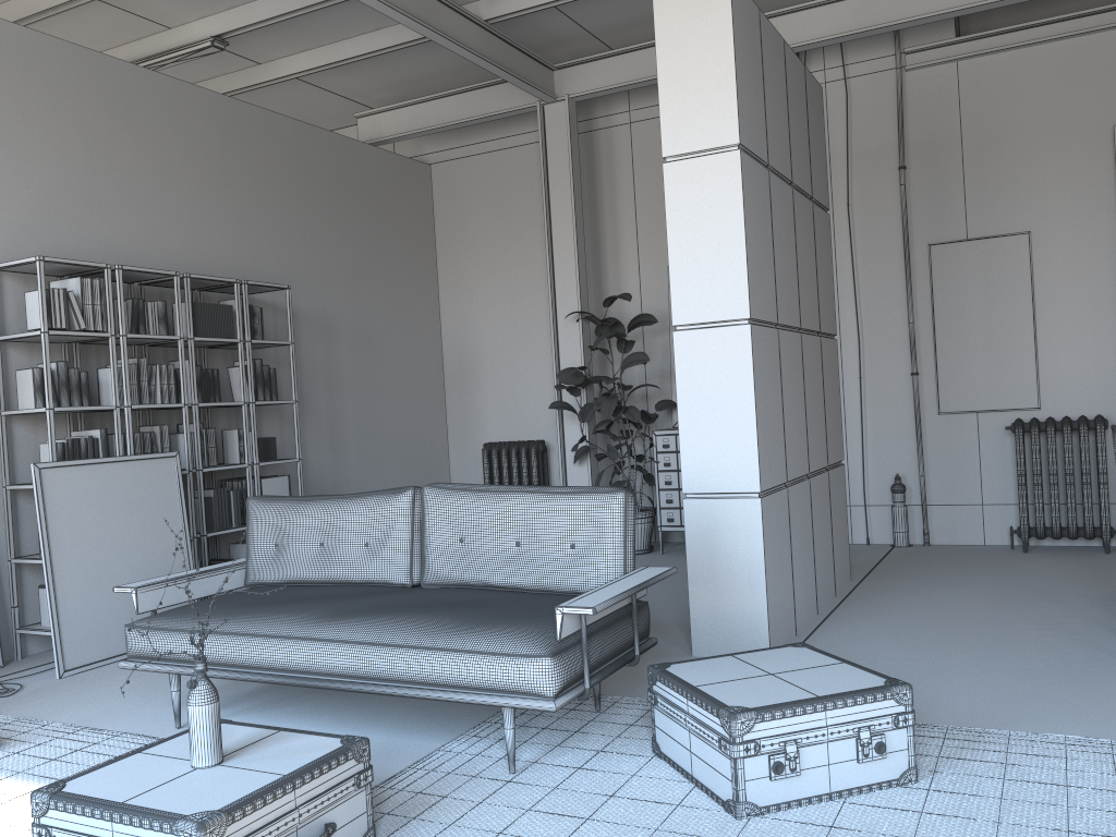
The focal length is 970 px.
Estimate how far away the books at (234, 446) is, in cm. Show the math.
Edges: (232, 428), (234, 464)
Physical span ≈ 25.0 cm
Apparent span = sqrt((234 - 232)^2 + (464 - 428)^2) = 36 px
Distance = focal length * physical span / apparent span = 970 * 25.0 / 36 = 673.6 cm
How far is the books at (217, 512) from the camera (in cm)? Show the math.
Edges: (216, 488), (219, 530)
Physical span ≈ 28.6 cm
Apparent span = sqrt((219 - 216)^2 + (530 - 488)^2) = 42 px
Distance = focal length * physical span / apparent span = 970 * 28.6 / 42 = 660.5 cm
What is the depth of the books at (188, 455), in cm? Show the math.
Edges: (183, 424), (183, 469)
Physical span ≈ 30.1 cm
Apparent span = 469 - 424 = 45 px
Distance = focal length * physical span / apparent span = 970 * 30.1 / 45 = 648.8 cm
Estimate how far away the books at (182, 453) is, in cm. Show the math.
Edges: (177, 433), (182, 469)
Physical span ≈ 24.1 cm
Apparent span = sqrt((182 - 177)^2 + (469 - 433)^2) = 36 px
Distance = focal length * physical span / apparent span = 970 * 24.1 / 36 = 649.4 cm
